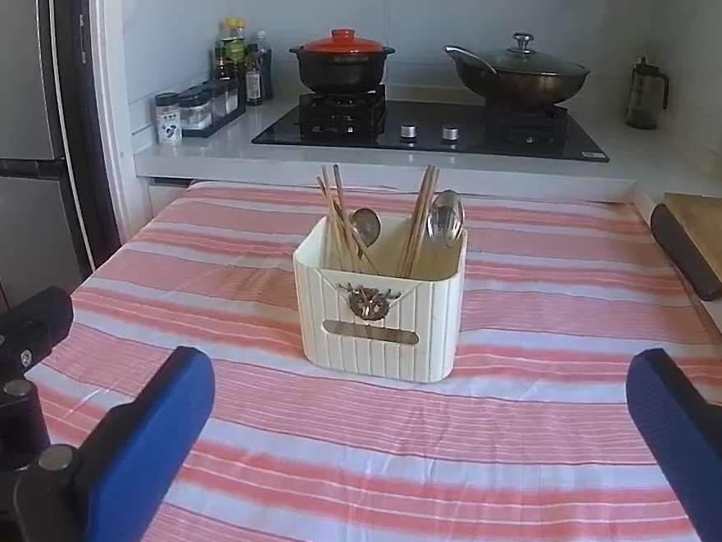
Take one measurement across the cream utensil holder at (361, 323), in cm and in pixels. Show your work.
Real size ≈ 16.0 cm
Edges: (297, 293), (461, 307)
Size in the image = √((461 - 297)² + (307 - 293)²) = 165 px
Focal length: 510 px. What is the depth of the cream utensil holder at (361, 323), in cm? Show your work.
Depth = focal length · real size / size in the image = 510 · 16.0 / 165 = 49.5 cm
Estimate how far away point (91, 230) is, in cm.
95.5
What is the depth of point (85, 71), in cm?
81.1
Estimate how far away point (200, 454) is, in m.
0.381
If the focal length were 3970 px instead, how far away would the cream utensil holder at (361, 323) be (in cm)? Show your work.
Depth = focal length · real size / size in the image = 3970 · 16.0 / 165 = 385.0 cm
